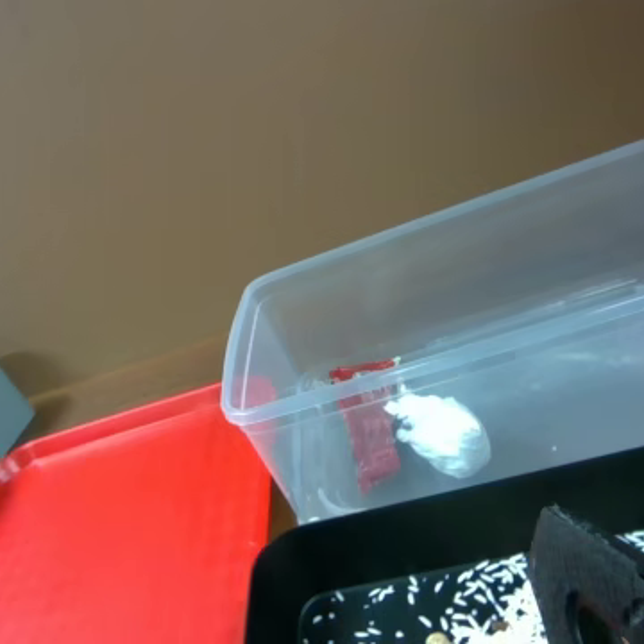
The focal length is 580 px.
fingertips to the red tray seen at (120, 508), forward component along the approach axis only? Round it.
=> 26 cm.
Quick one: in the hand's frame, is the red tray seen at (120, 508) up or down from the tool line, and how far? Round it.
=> 24 cm down.
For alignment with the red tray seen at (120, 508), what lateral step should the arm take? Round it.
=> 10 cm left.
